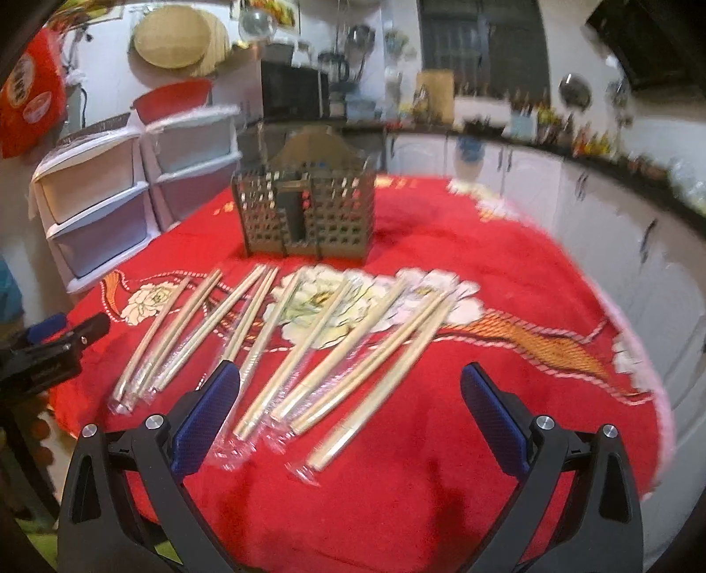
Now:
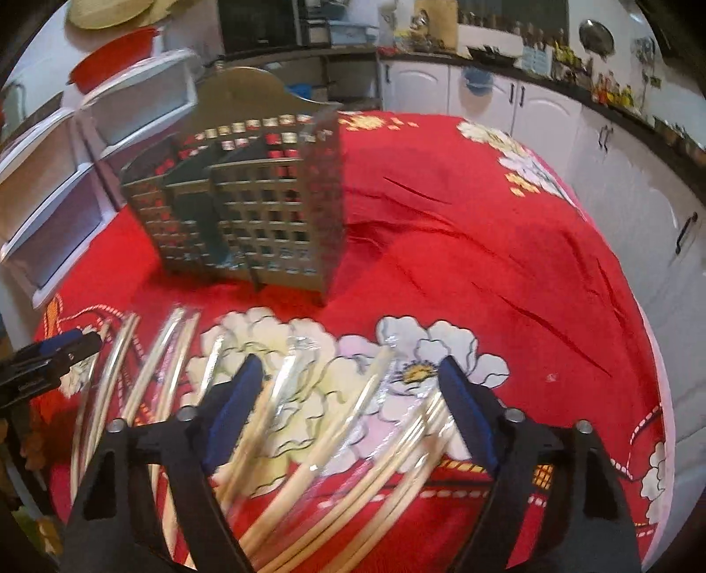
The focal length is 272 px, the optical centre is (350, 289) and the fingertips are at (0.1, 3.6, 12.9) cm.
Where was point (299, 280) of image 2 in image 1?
[349, 252]
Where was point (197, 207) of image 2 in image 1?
[290, 202]
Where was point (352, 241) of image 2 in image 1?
[376, 240]
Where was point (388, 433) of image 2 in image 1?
[409, 313]
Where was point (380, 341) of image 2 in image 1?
[399, 277]
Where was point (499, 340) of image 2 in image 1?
[472, 279]
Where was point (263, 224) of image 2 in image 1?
[335, 211]
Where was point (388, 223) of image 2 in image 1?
[398, 231]
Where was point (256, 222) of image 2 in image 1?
[331, 211]
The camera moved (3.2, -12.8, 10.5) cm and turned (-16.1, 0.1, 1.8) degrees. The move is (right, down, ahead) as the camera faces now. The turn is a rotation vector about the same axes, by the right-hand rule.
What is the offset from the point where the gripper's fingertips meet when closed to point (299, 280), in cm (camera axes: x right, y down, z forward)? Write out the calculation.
In image 1: (349, 252)
Lens distortion: small
Without the rotation = (349, 252) rotated by (16.1, -0.1, -1.8) degrees = (346, 169)
Parallax in y = 169 - 280 = -111 px
Pixels from centre = 169 - 289 = -120 px
Depth = (focal length * move down - pixels from centre * move ahead) / parallax = (272 * (-12.8) - (-120) * 10.5) / (-111) = (-3481.6 - (-1260)) / (-111) = -2221.6 / (-111) = 20.0 cm
Right of the camera = (x - centre x) * depth / focal length = (299 - 350) * 20.0 / 272 = -3.8 cm
Down from the camera = (y - centre y) * depth / focal length = (280 - 289) * 20.0 / 272 = -0.7 cm
Offset = (right, down, depth) - fingertips = (-3.8, -0.7, 20.0) - (0.1, 3.6, 12.9) = (-3.9, -4.3, 7.1) cm
Would the fingertips close on that exact spot? no
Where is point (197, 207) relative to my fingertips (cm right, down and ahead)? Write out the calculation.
In image 1: (290, 202)
Lens distortion: significant, but it mostly cancels in the depth
Without the rotation = (290, 202) rotated by (16.1, -0.1, -1.8) degrees = (276, 109)
Parallax in y = 109 - 207 = -98 px
Pixels from centre = 109 - 289 = -180 px
Depth = (focal length * move down - pixels from centre * move ahead) / parallax = (272 * (-12.8) - (-180) * 10.5) / (-98) = (-3481.6 - (-1890)) / (-98) = -1591.6 / (-98) = 16.2 cm
Right of the camera: about -10.7 cm
Down from the camera: about -5.7 cm
Offset = (right, down, depth) - fingertips = (-10.7, -5.7, 16.2) - (0.1, 3.6, 12.9) = (-10.8, -9.3, 3.3) cm
Would the fingertips close on that exact spot? no
